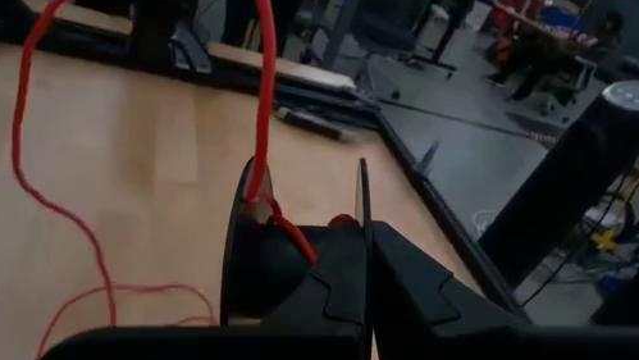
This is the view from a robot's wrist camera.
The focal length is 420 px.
<question>What's the z-distance of the surface at (x=46, y=163) from the camera? Tell me briefly.</question>
<answer>37cm from the camera.</answer>
<question>Measure the straight-line distance from the surface at (x=482, y=122) to the surface at (x=441, y=158). Tell me briefly.</question>
<answer>Close to 116cm.</answer>
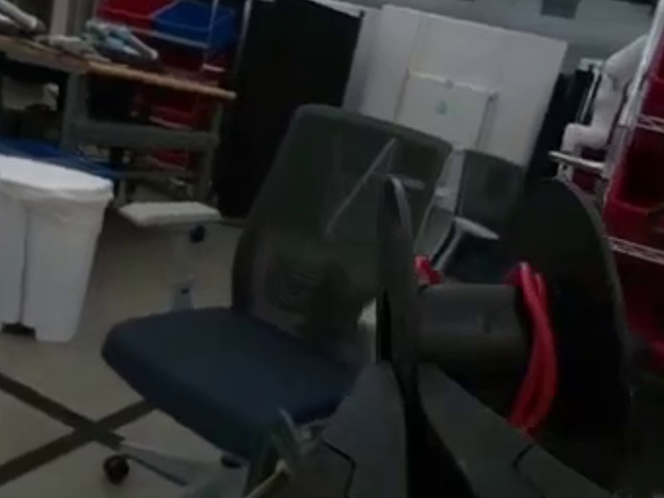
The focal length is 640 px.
<question>What's the z-distance of the surface at (x=335, y=455) from the camera? Tell me briefly.</question>
<answer>7cm from the camera.</answer>
<question>Measure the straight-line distance from the surface at (x=320, y=132) to the surface at (x=183, y=114). Tell me briefly.</question>
<answer>Close to 270cm.</answer>
